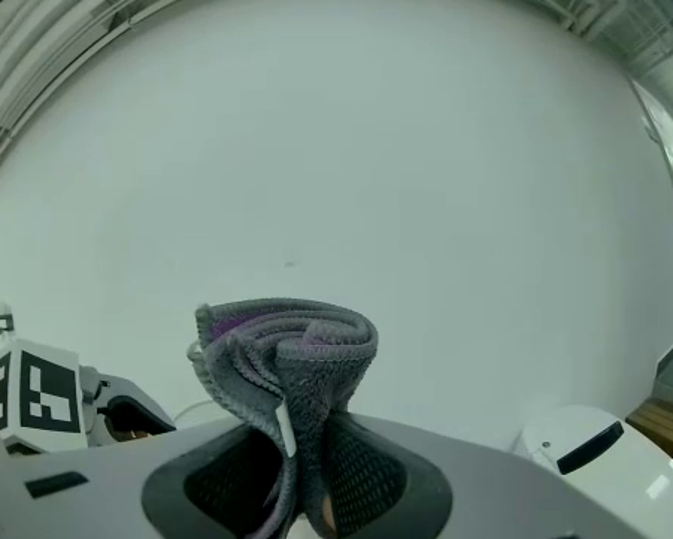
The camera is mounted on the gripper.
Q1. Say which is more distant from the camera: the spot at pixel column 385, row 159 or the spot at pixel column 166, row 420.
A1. The spot at pixel column 385, row 159.

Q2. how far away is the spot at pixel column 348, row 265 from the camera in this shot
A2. Its depth is about 53.3 cm.

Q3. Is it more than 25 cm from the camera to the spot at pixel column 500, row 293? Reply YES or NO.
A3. YES

